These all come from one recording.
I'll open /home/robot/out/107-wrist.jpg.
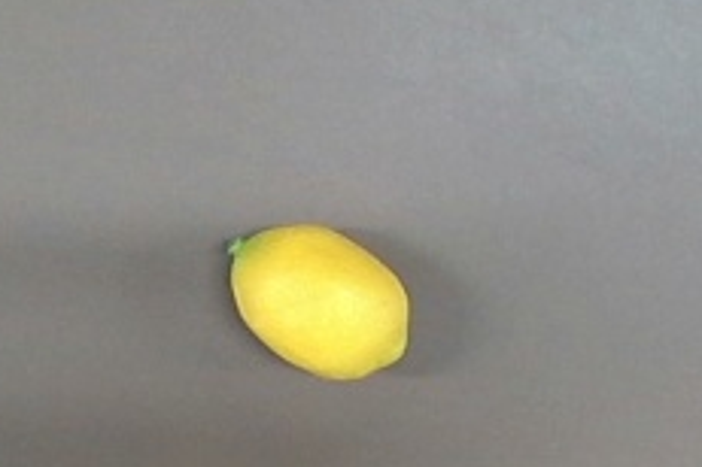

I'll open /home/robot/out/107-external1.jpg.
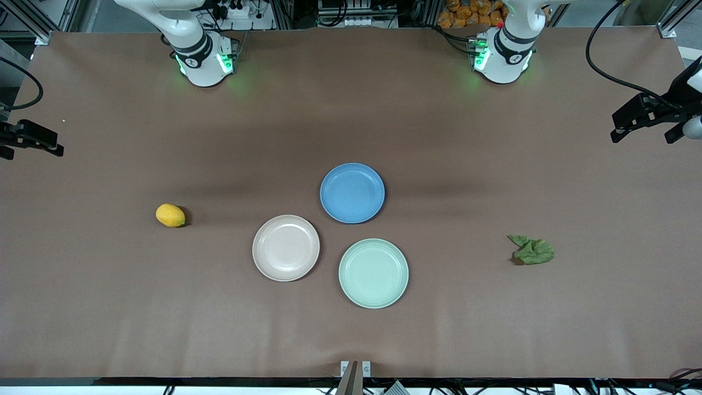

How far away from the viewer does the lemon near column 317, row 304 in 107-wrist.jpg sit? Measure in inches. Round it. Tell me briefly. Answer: The lemon near column 317, row 304 in 107-wrist.jpg lies at roughly 21 inches from the camera.
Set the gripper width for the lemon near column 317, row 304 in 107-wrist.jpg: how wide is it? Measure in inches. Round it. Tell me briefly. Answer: To grasp the lemon near column 317, row 304 in 107-wrist.jpg, the gripper must open about 3 inches.
